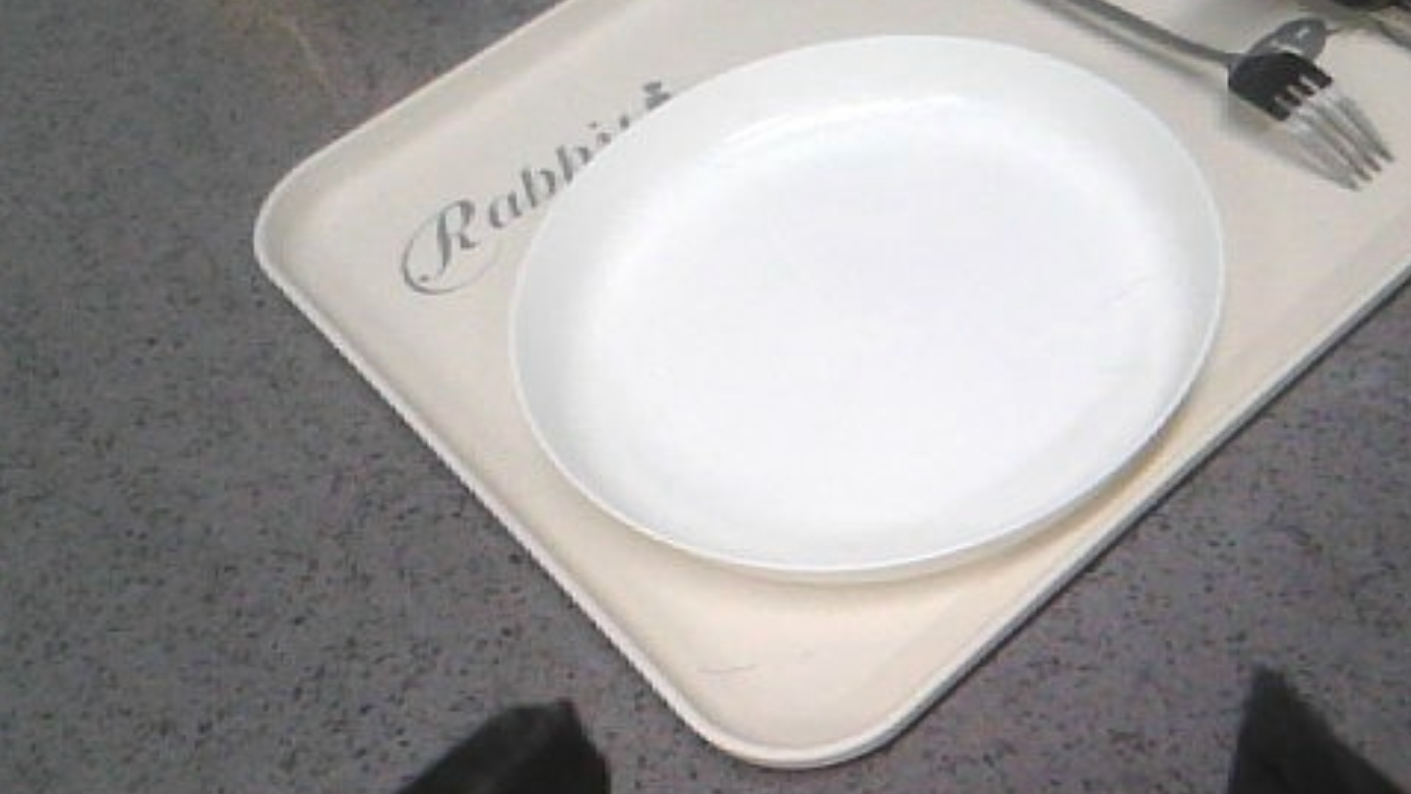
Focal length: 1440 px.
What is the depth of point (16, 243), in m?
0.455
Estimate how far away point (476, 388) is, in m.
0.391
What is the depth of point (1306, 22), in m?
0.435
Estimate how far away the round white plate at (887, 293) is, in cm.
36.5
